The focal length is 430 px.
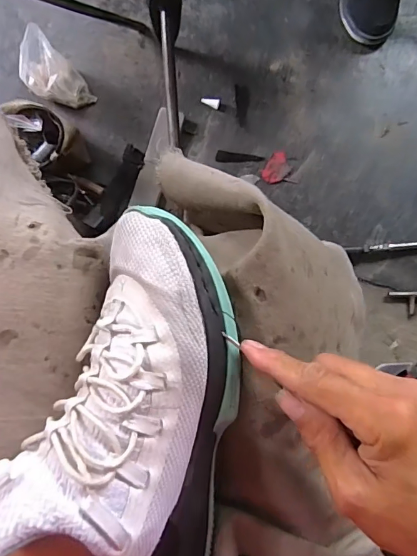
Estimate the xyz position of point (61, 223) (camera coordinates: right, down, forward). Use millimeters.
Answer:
(-111, -41, 317)

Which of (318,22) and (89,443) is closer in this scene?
(89,443)

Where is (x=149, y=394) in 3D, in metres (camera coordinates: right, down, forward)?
(-0.036, 0.069, 0.254)

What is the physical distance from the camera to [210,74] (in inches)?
29.19

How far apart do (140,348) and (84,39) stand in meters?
0.673

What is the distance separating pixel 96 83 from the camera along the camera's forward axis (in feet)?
2.394

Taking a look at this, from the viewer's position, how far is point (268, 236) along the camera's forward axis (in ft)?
0.918

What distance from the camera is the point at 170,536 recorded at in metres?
0.277

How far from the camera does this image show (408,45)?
74.1 centimetres

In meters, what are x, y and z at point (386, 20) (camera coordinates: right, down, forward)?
(0.284, -0.417, 0.712)

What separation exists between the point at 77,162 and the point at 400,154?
0.541m

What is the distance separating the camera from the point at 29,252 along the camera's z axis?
287mm

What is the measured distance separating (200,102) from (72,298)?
541 mm

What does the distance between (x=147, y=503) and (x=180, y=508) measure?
0.034m

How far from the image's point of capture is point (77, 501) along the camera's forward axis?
236 mm

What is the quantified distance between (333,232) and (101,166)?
1.332 feet

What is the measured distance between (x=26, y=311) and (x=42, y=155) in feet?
1.466

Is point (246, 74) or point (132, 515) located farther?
point (246, 74)

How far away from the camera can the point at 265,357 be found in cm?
25.1

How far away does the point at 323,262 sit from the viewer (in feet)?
1.065

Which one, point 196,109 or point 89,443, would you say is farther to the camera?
point 196,109
